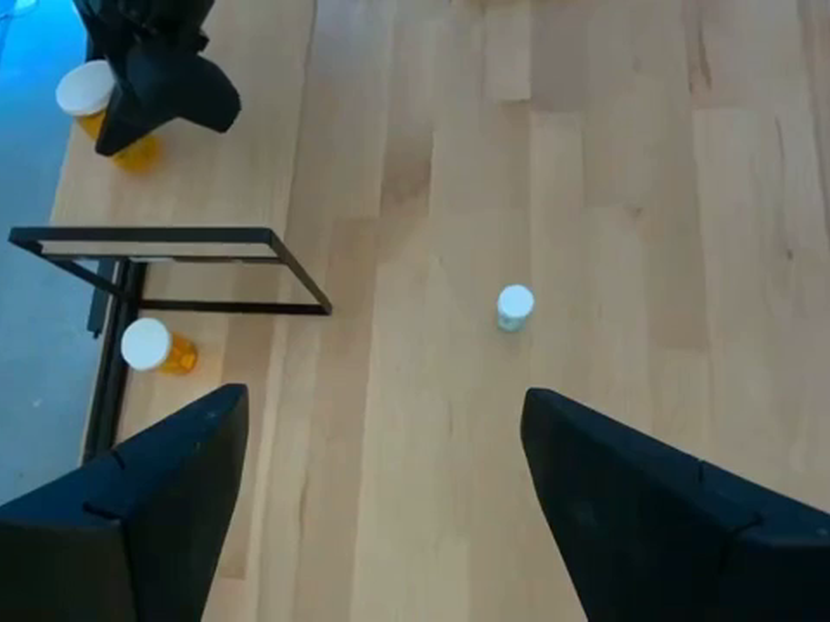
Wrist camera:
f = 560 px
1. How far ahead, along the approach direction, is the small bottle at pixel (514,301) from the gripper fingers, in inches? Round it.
13 inches
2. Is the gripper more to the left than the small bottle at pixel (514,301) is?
Yes
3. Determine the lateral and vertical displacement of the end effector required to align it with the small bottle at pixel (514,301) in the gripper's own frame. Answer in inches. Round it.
5 inches to the right, then 3 inches down
